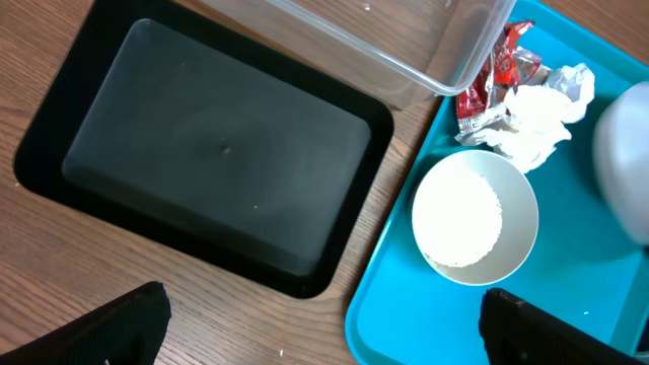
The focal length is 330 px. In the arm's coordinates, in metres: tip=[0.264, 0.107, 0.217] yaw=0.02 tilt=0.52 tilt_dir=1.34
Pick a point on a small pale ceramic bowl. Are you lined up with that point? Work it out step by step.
Small pale ceramic bowl: at (505, 258)
Going straight down, the gripper lands at: (291, 229)
Offset right in the image: about 0.201 m
Offset up in the image: about -0.025 m
Image right, in the arm's axes = (cos(yaw), sin(yaw)) = (cos(0.02), sin(0.02)) = (1.000, 0.020)
Image up, in the arm's axes = (-sin(yaw), cos(yaw)) = (-0.020, 1.000)
Move = offset right * image right + offset up * image up = 0.201 * (1.000, 0.020) + (-0.025) * (-0.020, 1.000) = (0.202, -0.021) m
Goal = tip + move = (0.264, 0.107) + (0.202, -0.021) = (0.466, 0.086) m
Length of the move = sqrt(0.202^2 + (-0.021)^2) = 0.203 m
Lined up (within 0.02 m)? 0.203 >= 0.02, so no
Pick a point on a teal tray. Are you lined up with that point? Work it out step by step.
Teal tray: at (580, 278)
Going straight down, the gripper lands at: (291, 229)
Offset right in the image: about 0.312 m
Offset up in the image: about -0.054 m
Image right, in the arm's axes = (cos(yaw), sin(yaw)) = (cos(0.02), sin(0.02)) = (1.000, 0.020)
Image up, in the arm's axes = (-sin(yaw), cos(yaw)) = (-0.020, 1.000)
Move = offset right * image right + offset up * image up = 0.312 * (1.000, 0.020) + (-0.054) * (-0.020, 1.000) = (0.313, -0.048) m
Goal = tip + move = (0.264, 0.107) + (0.313, -0.048) = (0.577, 0.059) m
Length of the move = sqrt(0.313^2 + (-0.048)^2) = 0.317 m
Lined up (within 0.02 m)? 0.317 >= 0.02, so no
